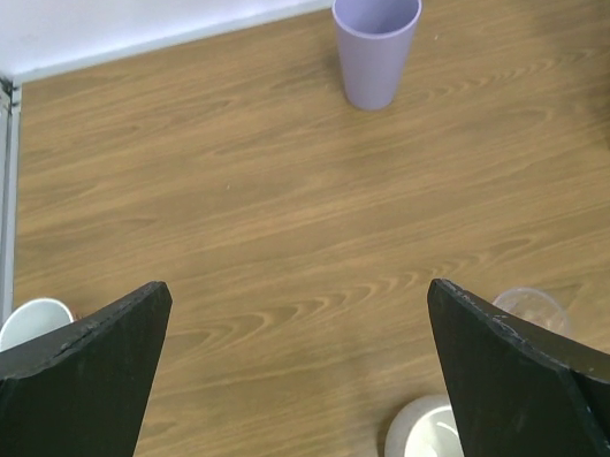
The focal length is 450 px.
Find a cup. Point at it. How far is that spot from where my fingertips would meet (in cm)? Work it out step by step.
Where the fingertips would meet: at (296, 287), depth: about 14.9 cm
Cup: at (376, 9), depth: about 48.4 cm
Forward = object depth - fingertip depth = 48.4 - 14.9 = 33.5 cm
Right of the fingertips: about 8.3 cm
Down from the fingertips: about -26.1 cm
Straight-line distance = sqrt(forward^2 + right^2 + down^2) = sqrt(33.5^2 + 8.3^2 + (-26.1)^2) = 43.3 cm
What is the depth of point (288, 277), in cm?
47.1
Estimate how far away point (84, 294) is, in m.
0.485
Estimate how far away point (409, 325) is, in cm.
44.1
